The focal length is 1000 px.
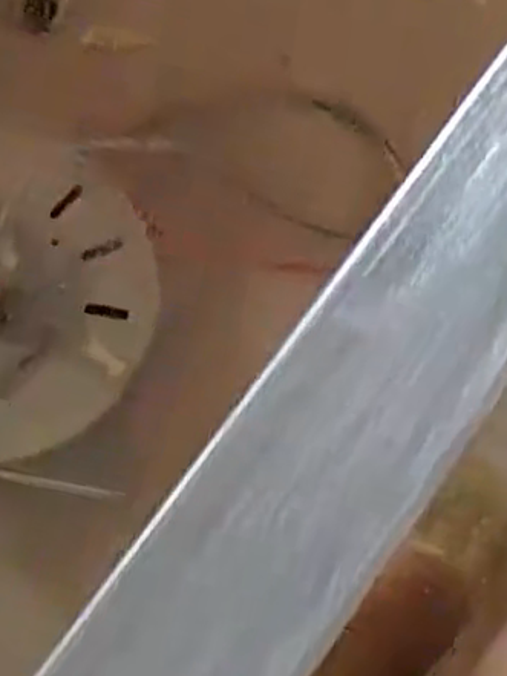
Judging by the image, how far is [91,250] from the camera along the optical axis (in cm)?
69.8

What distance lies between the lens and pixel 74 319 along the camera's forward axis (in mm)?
683

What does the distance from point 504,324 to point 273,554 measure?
0.077 metres

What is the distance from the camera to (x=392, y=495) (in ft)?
0.751

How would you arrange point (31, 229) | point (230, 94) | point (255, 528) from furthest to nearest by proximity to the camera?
point (230, 94)
point (31, 229)
point (255, 528)

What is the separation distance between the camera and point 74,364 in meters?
0.685

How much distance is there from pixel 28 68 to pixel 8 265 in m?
0.169

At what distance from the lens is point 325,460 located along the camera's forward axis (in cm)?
23.0

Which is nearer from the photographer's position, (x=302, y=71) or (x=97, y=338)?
(x=97, y=338)

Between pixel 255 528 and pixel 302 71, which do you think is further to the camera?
pixel 302 71

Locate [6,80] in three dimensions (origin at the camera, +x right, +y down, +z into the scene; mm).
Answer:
(-181, -190, 735)

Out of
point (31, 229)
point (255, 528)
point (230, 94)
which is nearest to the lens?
point (255, 528)

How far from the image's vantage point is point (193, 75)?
784 mm

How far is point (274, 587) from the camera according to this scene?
223 millimetres

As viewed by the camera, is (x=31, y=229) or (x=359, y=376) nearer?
(x=359, y=376)

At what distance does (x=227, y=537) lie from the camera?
0.740 ft

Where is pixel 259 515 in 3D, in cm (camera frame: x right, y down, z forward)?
(0.1, 4.0, 22.7)

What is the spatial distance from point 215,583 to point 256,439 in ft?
0.110

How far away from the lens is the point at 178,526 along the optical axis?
0.743 feet

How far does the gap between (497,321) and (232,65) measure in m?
0.600

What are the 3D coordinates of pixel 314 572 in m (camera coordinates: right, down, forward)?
(0.014, 0.052, 0.224)

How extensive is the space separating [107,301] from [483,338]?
48.8cm
